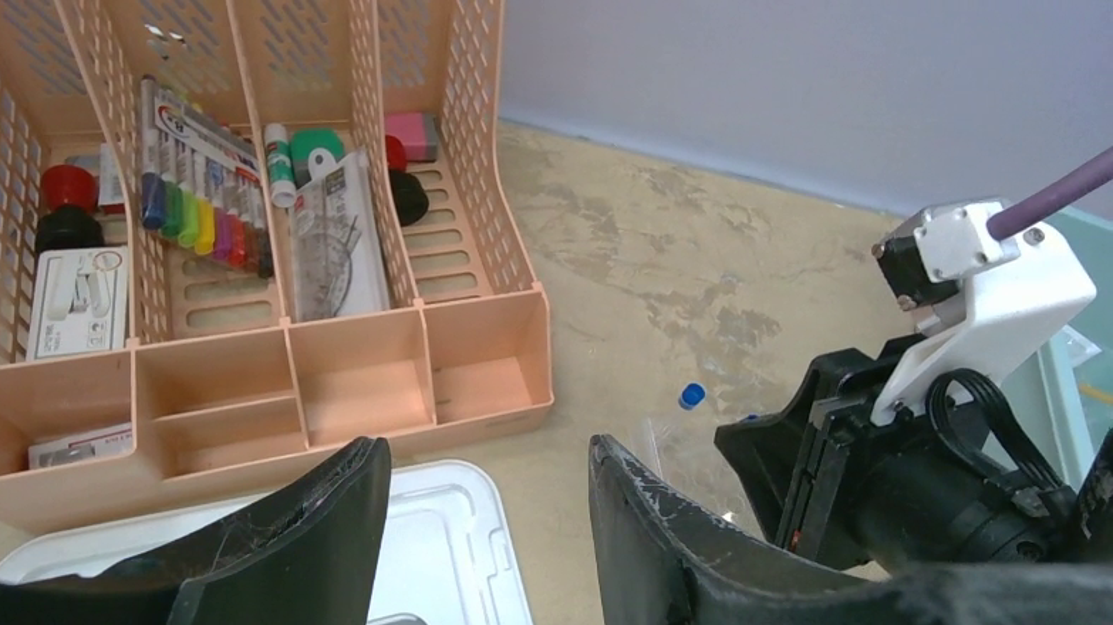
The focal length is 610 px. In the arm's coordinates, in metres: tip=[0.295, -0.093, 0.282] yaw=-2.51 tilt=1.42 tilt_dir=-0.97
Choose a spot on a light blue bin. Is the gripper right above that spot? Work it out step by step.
Light blue bin: pixel (1039, 387)
Spot straight below the gripper: (421, 624)
Offset right in the image ~ 0.383 m
Offset up in the image ~ 0.135 m
Image right, in the arm's axes = (cos(yaw), sin(yaw)) = (cos(-2.51), sin(-2.51)) = (-0.807, -0.590)
Image up, in the arm's axes = (-sin(yaw), cos(yaw)) = (0.590, -0.807)
Move = offset right * image right + offset up * image up = 0.383 * (-0.807, -0.590) + 0.135 * (0.590, -0.807) = (-0.229, -0.335) m
New position = tip + move = (0.295, -0.093) + (-0.229, -0.335) = (0.066, -0.428) m
Distance to move = sqrt((-0.229)**2 + (-0.335)**2) = 0.406 m
Lined up (within 0.02 m)? 0.406 >= 0.02, so no
